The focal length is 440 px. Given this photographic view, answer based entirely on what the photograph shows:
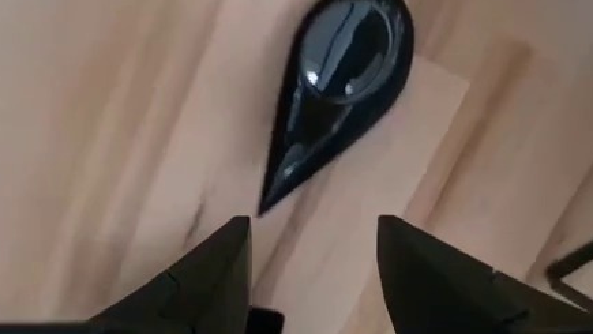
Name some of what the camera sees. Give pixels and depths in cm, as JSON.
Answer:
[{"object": "teardrop plate", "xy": [336, 64], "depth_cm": 16.3}]

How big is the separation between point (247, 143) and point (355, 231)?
0.218ft

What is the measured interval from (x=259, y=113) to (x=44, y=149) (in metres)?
0.08

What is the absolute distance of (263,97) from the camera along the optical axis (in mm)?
171

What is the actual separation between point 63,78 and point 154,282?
108 mm

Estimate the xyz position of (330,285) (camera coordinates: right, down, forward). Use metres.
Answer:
(0.016, 0.056, 0.209)

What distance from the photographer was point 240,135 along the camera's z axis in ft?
0.57

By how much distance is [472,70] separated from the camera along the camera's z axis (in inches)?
7.66

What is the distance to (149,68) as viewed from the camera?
155 millimetres

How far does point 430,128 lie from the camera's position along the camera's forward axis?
198 millimetres

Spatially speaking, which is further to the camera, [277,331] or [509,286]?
[277,331]

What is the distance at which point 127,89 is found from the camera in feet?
0.51

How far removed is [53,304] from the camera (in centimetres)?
17.1

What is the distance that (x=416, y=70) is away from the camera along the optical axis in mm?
186

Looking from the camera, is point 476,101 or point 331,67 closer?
point 331,67

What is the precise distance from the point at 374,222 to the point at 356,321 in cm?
5.4

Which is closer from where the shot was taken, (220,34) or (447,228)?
(220,34)

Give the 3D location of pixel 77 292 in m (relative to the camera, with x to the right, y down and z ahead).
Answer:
(-0.088, 0.050, 0.172)
